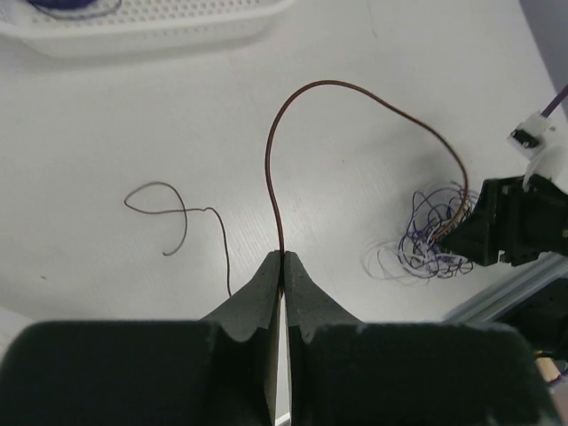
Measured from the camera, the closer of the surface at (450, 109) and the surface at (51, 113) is the surface at (51, 113).
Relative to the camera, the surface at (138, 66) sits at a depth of 42 cm.
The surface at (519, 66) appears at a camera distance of 56 cm.
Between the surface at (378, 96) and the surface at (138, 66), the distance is 32 cm.
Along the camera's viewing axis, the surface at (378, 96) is 50 cm out.
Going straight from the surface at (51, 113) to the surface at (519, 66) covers 70 cm.
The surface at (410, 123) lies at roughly 50 cm from the camera.
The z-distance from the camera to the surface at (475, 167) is 52 cm.
